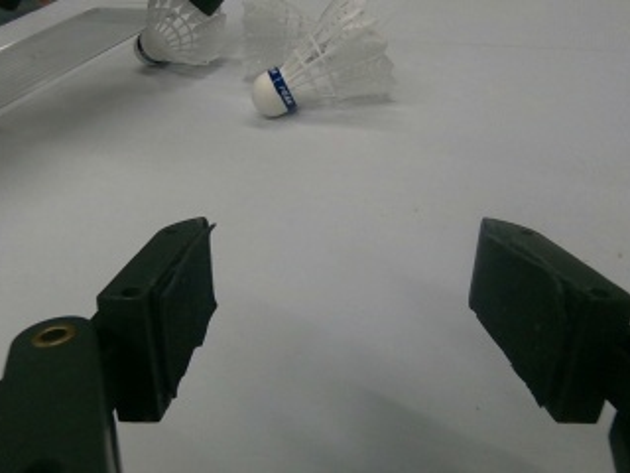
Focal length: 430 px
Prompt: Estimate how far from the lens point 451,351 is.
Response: Somewhere near 0.134 m.

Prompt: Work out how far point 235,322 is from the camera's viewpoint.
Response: Roughly 0.154 m.

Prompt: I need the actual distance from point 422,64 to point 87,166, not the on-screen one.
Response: Around 0.220 m, point to point.

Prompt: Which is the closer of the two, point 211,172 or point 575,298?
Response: That's point 575,298.

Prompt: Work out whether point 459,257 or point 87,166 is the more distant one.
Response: Point 87,166, by depth.

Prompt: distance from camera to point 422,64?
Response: I'd say 0.284 m.

